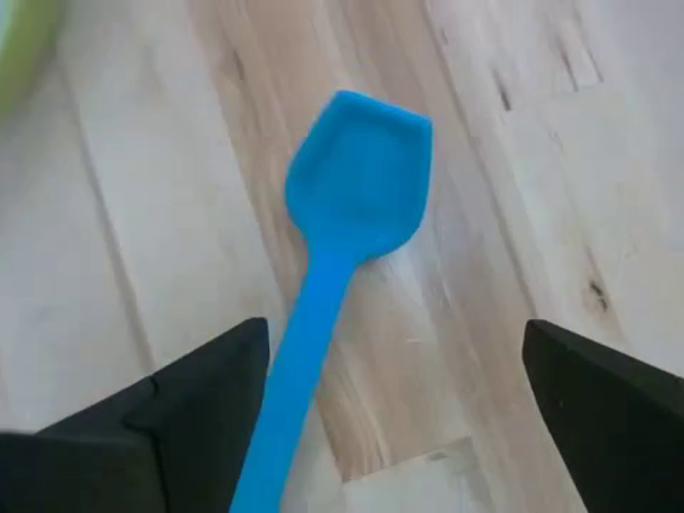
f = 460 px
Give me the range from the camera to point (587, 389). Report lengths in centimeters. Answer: 8.0 centimeters
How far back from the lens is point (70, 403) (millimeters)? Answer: 134 millimeters
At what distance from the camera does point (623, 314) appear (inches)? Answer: 5.8 inches
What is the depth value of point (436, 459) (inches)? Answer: 5.4 inches
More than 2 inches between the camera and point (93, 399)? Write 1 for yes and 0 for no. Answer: 1
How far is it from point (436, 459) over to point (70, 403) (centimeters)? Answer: 10.9 centimeters
